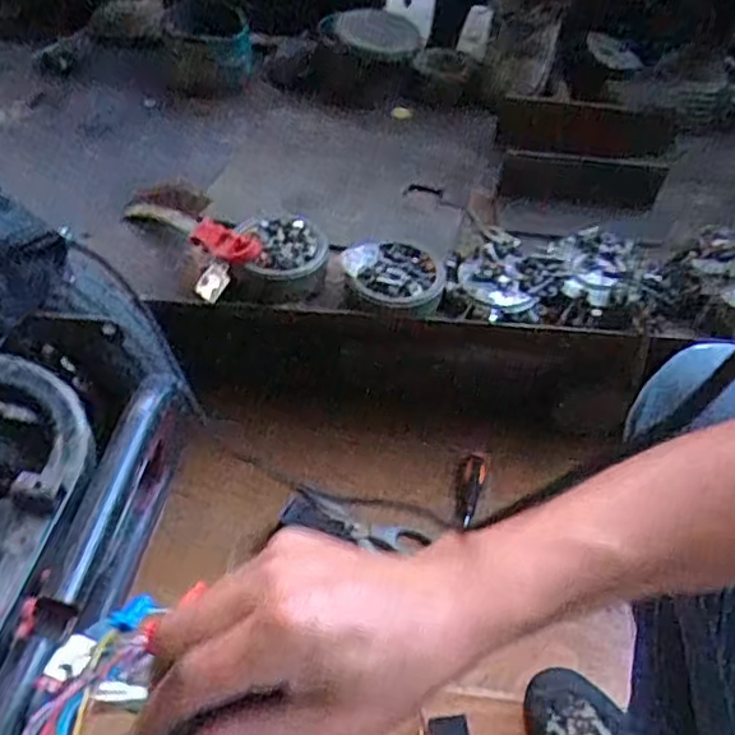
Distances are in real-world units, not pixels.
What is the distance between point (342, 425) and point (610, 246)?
14.44 inches

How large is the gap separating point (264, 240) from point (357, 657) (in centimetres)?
58.8

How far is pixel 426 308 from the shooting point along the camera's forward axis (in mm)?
791

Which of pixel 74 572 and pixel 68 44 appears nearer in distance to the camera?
pixel 74 572

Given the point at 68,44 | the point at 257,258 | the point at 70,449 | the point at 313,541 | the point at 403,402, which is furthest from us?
the point at 68,44

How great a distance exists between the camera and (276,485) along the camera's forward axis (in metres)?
0.923

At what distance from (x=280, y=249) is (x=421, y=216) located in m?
0.263

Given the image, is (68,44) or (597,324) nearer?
(597,324)

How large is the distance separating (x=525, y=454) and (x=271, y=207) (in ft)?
1.656

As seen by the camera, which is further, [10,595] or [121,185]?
[121,185]

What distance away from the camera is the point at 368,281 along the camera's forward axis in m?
0.809

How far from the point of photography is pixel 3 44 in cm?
115.3

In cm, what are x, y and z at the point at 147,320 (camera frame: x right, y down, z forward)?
(-19.9, -4.2, 68.9)

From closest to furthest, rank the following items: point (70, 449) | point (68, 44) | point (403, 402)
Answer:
point (70, 449) < point (403, 402) < point (68, 44)

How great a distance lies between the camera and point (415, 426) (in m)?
0.898

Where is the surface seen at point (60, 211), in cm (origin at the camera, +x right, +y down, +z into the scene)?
(-45.2, -23.0, 112.3)

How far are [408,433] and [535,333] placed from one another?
0.651ft

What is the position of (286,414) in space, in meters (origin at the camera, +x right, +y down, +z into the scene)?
(-0.095, 0.055, 0.899)

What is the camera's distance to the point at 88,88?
1.135 metres

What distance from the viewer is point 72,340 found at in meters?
0.656

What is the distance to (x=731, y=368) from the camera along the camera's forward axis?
52.9 centimetres

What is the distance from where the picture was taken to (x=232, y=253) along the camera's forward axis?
796 mm

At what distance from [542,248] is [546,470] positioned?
0.867 ft
